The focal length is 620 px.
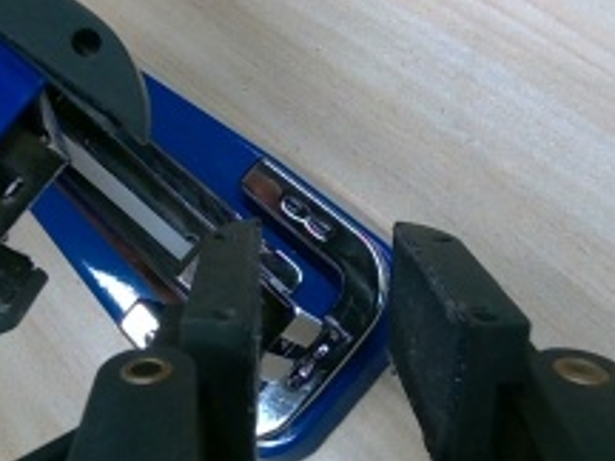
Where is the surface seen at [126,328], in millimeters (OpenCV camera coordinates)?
(-41, 22, 138)

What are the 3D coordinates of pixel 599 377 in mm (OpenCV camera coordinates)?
(31, 16, 68)

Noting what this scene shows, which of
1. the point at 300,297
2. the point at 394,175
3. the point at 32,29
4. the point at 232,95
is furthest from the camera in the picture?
the point at 232,95

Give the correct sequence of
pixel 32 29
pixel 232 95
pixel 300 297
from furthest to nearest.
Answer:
pixel 232 95
pixel 300 297
pixel 32 29

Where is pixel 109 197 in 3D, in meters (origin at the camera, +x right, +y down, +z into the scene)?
(-0.043, -0.007, 0.132)

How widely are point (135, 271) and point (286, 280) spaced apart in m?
0.036

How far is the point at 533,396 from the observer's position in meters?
0.067

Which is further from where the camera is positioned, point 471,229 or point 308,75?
point 308,75

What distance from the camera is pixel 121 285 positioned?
0.142m

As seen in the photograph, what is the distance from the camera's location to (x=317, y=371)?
122 millimetres

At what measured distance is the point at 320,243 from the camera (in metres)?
0.130

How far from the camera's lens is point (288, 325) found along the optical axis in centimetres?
10.3

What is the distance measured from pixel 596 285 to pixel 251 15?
0.118 m

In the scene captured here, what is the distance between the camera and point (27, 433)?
0.160 m

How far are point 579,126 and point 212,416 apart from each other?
114 millimetres

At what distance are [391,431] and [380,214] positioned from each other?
5.0 centimetres

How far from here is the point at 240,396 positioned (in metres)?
0.067

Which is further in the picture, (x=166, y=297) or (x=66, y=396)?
(x=66, y=396)

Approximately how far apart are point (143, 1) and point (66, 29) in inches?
5.54

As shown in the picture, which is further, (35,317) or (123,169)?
(35,317)

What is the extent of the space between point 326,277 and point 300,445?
0.117 ft

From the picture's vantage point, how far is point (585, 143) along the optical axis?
0.142 m

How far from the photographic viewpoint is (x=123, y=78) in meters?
0.072
